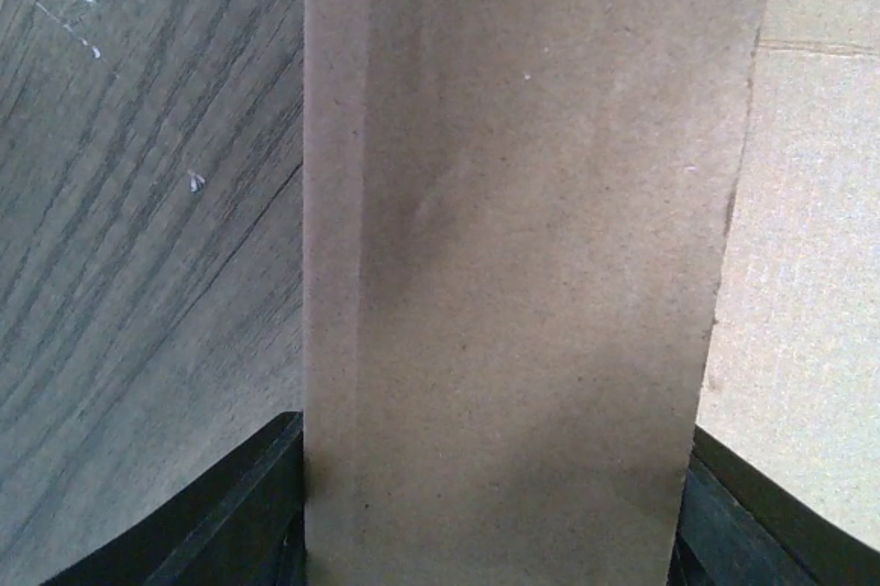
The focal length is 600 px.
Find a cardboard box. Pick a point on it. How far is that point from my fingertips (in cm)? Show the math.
Where the fingertips would meet: at (478, 443), depth ~ 9.5 cm
Cardboard box: at (531, 28), depth ~ 6.0 cm
Forward = object depth - fingertip depth = 6.0 - 9.5 = -3.5 cm
Right of the fingertips ~ 0.5 cm
Down from the fingertips ~ -5.5 cm
Total distance = sqrt(forward**2 + right**2 + down**2) = sqrt((-3.5)**2 + 0.5**2 + (-5.5)**2) = 6.5 cm
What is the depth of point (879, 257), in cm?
15.0
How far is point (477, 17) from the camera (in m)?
0.061
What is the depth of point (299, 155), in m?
0.169
